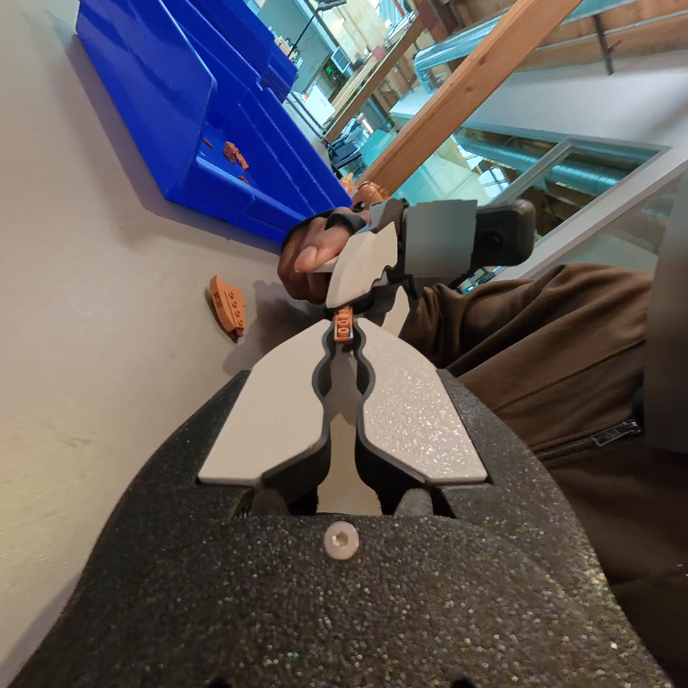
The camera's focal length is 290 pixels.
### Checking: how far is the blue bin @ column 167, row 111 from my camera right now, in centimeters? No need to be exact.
Approximately 23 centimeters.

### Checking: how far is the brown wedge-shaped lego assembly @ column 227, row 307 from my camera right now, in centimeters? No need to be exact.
Approximately 21 centimeters.

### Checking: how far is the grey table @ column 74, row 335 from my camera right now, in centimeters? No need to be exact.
Approximately 14 centimeters.

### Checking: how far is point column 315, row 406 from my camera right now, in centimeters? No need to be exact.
Approximately 8 centimeters.

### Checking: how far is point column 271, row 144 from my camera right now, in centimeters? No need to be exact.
Approximately 44 centimeters.

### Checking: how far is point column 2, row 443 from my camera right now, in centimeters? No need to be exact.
Approximately 10 centimeters.

